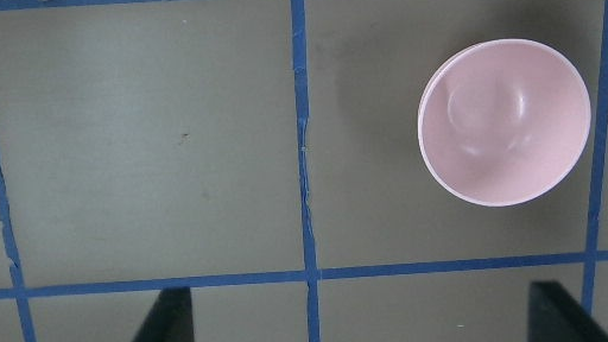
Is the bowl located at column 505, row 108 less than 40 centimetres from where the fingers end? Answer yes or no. Yes.
